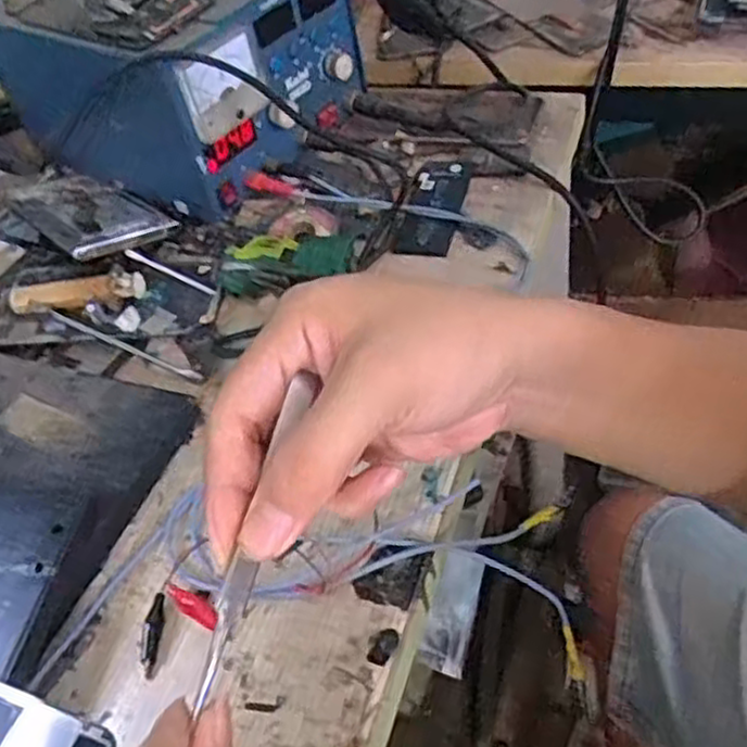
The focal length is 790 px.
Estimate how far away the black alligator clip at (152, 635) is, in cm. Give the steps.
Edge pixels: (162, 591), (144, 675)
Real span ≈ 3.9 cm
Apparent span = √((162 − 144)² + (675 − 591)²) = 86 px
Distance = focal length × real span / apparent span = 790 × 3.9 / 86 = 35.8 cm
